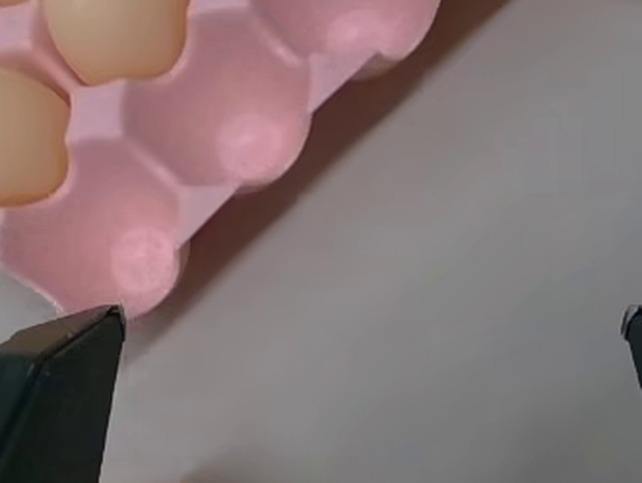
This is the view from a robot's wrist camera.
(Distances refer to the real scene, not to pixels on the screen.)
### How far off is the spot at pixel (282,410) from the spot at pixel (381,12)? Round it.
about 4 inches

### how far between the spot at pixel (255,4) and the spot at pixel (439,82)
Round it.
about 2 inches

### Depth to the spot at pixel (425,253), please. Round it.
about 8 inches

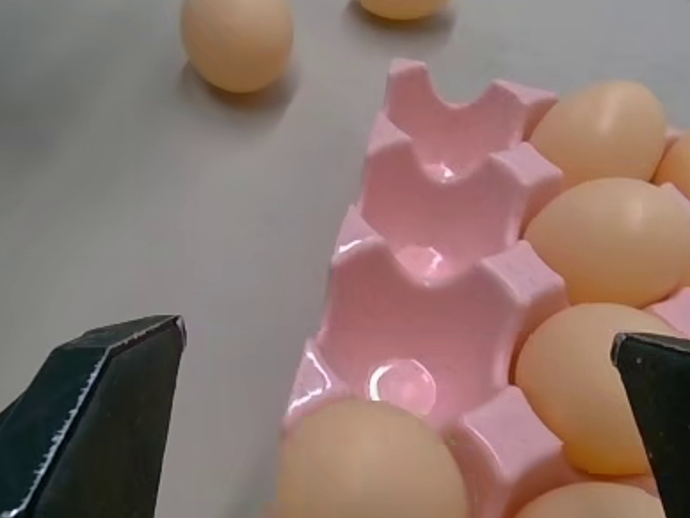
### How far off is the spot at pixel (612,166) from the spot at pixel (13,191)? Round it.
about 7 inches

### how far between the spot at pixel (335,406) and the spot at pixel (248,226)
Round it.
about 4 inches

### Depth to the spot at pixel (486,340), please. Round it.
about 7 inches

